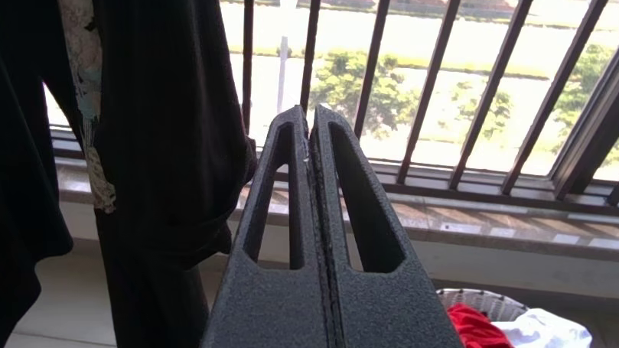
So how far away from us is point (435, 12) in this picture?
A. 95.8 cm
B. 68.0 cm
A

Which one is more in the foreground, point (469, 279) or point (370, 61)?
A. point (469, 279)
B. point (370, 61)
B

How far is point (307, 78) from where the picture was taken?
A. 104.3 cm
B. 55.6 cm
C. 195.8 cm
A

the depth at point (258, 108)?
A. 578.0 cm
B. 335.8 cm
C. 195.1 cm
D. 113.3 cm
D

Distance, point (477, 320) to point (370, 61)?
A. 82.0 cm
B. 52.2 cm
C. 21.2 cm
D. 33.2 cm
B

